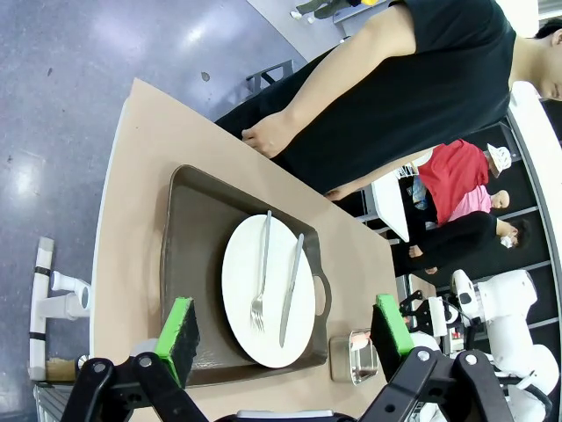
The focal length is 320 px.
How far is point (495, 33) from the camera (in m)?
0.435
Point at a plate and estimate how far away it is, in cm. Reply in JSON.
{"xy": [242, 261], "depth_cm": 47.6}
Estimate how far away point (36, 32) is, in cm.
95.0
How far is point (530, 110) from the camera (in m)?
3.093
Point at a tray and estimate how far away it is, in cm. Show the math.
Location: (207, 208)
Edge pixels: (246, 193), (246, 380)
Size in pixels = 380 - 193 = 187 px
Physical size: about 28.9 cm
Distance from the camera = focal length * physical size / size in pixels = 320 * 28.9 / 187 = 49.5 cm
